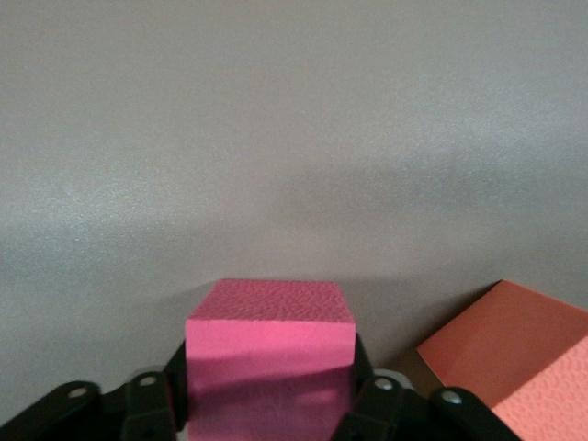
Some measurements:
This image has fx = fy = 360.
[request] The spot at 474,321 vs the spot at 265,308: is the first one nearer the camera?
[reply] Nope.
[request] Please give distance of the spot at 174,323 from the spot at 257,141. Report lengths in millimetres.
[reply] ~102 mm.
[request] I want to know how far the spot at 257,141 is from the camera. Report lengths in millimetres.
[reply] ~176 mm.
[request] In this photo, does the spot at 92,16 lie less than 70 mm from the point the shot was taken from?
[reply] Nope.
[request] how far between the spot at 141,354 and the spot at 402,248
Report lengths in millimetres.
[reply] ~145 mm.
